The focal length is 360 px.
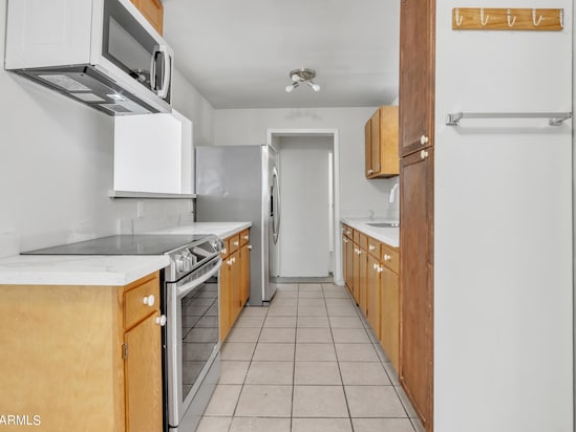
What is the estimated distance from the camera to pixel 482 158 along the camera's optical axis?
1.45 meters

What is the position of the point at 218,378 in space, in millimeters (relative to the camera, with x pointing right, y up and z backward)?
(-414, -974, -2154)

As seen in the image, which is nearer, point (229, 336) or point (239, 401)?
point (239, 401)

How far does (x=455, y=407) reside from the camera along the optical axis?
146cm

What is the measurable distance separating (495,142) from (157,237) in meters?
1.76

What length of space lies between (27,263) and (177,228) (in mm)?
1786

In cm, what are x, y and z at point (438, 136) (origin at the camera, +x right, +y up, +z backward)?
(62, 33, -146)

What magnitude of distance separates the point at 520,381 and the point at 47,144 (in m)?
2.25

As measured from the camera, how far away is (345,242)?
4195 millimetres

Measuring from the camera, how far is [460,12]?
1436 millimetres

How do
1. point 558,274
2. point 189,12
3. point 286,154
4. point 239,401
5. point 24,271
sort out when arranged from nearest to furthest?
point 24,271 → point 558,274 → point 239,401 → point 189,12 → point 286,154

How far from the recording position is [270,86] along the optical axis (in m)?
3.77

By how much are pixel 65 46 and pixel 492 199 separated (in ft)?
5.73

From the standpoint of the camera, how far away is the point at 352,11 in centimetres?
233

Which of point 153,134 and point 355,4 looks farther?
point 153,134

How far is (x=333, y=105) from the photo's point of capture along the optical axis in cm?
443

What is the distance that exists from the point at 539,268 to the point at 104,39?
194 centimetres

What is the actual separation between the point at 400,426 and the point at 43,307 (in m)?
1.60

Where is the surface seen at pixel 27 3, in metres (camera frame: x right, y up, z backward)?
(-0.96, 0.79, -1.36)

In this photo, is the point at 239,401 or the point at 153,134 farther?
the point at 153,134

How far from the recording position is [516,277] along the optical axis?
1443mm

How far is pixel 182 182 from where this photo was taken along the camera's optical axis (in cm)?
368

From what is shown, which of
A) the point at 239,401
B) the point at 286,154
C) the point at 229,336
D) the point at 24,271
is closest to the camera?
the point at 24,271
